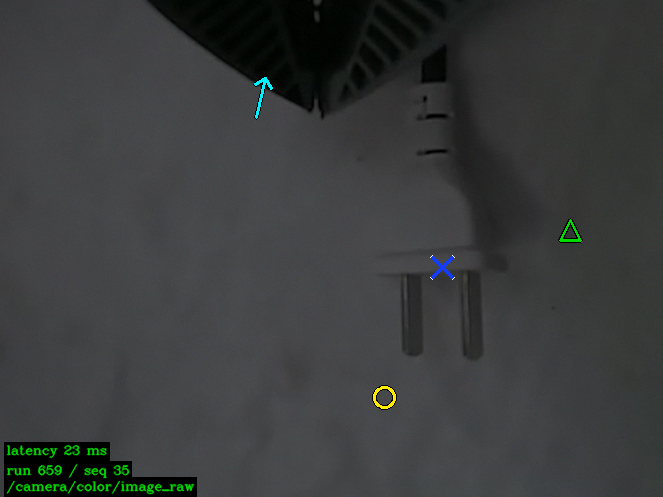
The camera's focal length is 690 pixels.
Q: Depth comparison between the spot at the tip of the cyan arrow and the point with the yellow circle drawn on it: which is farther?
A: The point with the yellow circle drawn on it
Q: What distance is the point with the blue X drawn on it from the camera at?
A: 11.9 cm
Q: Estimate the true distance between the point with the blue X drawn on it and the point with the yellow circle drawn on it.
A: 3.1 cm
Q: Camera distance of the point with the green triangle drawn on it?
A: 13.3 cm
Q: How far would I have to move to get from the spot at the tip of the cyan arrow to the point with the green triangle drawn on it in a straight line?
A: 6.5 cm
